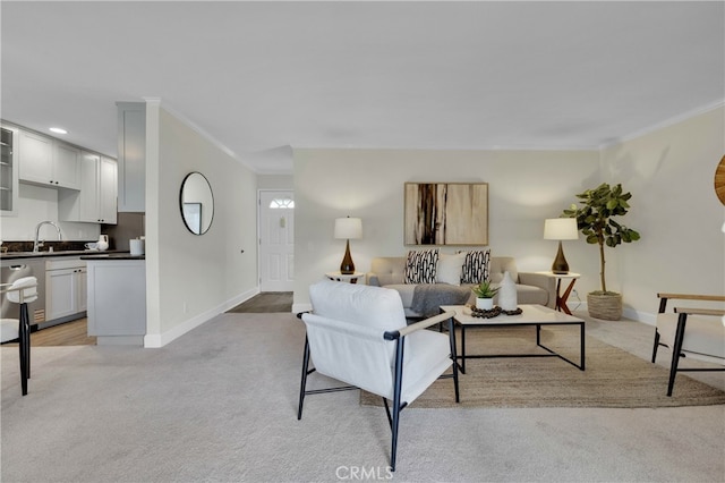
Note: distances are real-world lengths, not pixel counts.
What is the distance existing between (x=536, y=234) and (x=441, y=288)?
1.97 metres

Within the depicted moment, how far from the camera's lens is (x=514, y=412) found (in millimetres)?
1926

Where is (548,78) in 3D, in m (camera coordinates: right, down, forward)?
(1.57, -1.37, 2.70)

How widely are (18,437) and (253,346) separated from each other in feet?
5.35

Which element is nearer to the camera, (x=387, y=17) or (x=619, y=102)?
(x=387, y=17)

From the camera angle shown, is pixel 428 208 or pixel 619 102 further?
pixel 428 208

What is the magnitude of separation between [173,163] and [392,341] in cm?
310

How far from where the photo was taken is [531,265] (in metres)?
4.68

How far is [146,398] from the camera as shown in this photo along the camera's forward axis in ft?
6.92

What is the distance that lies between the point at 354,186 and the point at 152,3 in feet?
10.1

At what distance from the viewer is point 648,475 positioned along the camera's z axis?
4.61 feet

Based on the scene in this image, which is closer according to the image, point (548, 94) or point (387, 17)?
point (387, 17)

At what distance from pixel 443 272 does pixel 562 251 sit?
1729mm

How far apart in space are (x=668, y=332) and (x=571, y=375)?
2.26ft

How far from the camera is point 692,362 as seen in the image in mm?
2666

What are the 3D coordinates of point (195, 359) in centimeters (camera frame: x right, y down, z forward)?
(-145, 103, 279)

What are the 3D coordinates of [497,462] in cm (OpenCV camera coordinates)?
(64, 104, 150)

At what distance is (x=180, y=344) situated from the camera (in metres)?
3.19

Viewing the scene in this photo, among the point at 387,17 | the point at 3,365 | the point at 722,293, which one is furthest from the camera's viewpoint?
the point at 722,293

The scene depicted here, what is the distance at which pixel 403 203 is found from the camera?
15.3 feet

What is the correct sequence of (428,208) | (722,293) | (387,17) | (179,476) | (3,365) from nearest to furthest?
(179,476), (387,17), (3,365), (722,293), (428,208)

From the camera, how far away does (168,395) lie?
7.07 feet

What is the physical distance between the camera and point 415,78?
2.70 metres
